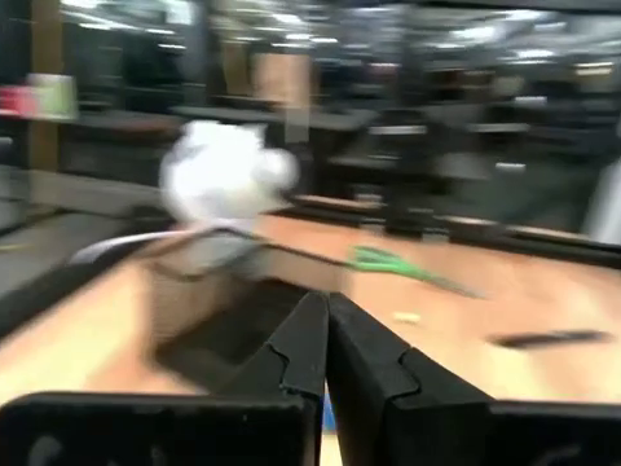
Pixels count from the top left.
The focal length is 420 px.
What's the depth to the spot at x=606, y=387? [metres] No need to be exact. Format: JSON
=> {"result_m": 0.40}
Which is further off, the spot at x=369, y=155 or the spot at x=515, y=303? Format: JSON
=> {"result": "spot at x=369, y=155"}
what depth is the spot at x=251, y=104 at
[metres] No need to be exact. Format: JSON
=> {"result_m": 1.17}
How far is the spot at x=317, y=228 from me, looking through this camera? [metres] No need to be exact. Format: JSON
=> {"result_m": 0.73}
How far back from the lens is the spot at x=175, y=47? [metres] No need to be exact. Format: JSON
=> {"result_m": 3.24}
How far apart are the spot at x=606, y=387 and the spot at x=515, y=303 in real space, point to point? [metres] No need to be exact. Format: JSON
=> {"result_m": 0.15}
